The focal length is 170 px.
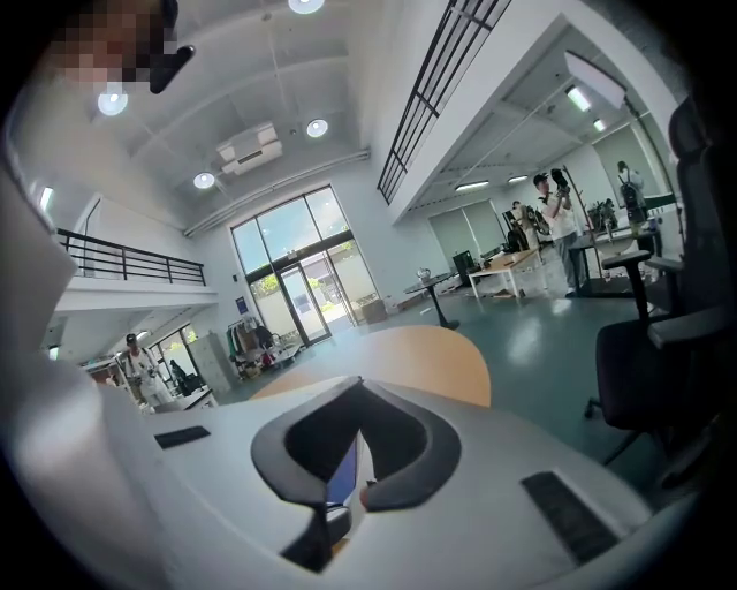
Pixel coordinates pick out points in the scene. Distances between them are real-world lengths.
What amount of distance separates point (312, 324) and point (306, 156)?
4.93 metres

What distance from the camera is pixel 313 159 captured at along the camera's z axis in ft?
13.89

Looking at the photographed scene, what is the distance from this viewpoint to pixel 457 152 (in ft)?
7.66

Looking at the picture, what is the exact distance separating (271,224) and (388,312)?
4.25 metres

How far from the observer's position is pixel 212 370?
12.069 ft

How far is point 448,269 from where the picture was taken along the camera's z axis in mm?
4865

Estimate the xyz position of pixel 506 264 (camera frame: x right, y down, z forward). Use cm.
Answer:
(214.7, -43.0, 219.0)

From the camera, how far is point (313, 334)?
472.8 centimetres

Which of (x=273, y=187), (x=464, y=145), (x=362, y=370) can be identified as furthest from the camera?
(x=273, y=187)

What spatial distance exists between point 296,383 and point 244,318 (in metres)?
4.39

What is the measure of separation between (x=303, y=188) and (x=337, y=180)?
3.419ft

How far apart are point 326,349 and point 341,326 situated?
1.09 meters

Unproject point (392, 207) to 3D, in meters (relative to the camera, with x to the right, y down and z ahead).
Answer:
(0.725, -2.207, 4.232)

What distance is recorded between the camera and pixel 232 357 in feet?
12.30

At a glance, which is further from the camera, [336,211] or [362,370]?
[336,211]

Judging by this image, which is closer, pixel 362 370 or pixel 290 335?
pixel 362 370

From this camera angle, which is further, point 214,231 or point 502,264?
point 214,231

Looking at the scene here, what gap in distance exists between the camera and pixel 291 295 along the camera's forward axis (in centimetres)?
468.4

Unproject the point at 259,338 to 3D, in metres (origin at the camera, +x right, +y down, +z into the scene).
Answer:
(-2.659, 1.156, 3.976)

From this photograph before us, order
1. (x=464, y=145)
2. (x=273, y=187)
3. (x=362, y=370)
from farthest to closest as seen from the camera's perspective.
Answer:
(x=273, y=187) > (x=464, y=145) > (x=362, y=370)

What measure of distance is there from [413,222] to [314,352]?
4.42 metres

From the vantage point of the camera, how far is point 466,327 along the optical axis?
2110 millimetres

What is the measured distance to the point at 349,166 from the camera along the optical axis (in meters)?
4.63
